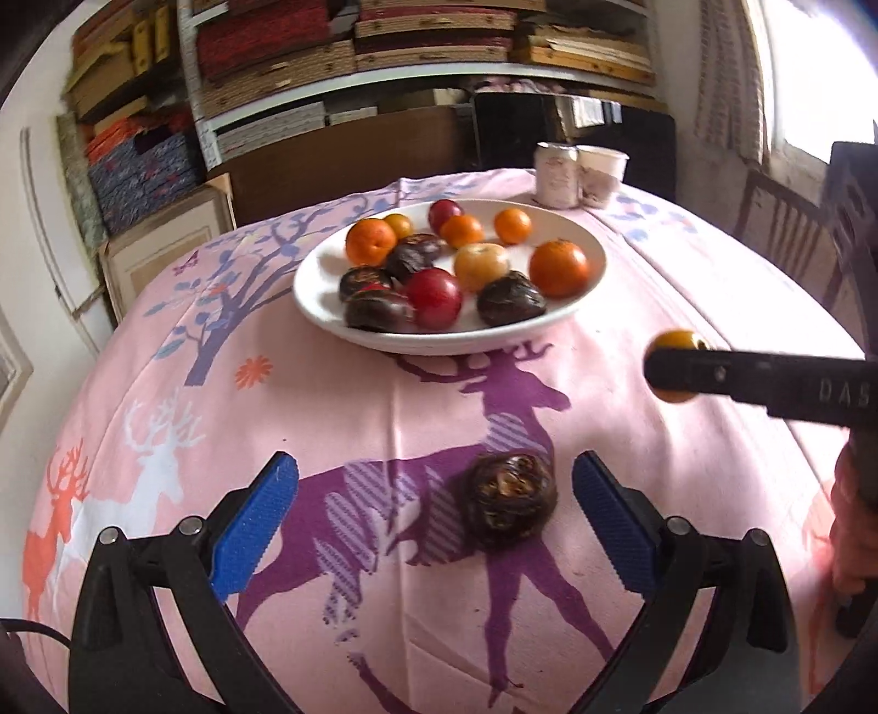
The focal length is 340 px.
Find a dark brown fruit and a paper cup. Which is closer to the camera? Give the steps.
Dark brown fruit: at (507, 301), depth ≈ 19.9 cm
Paper cup: at (602, 167), depth ≈ 35.9 cm
Depths: 19.9 < 35.9
Answer: dark brown fruit
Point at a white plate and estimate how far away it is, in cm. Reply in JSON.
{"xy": [315, 286], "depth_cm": 26.6}
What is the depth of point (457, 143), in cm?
99.6
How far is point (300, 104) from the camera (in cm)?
84.5
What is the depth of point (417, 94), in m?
0.946
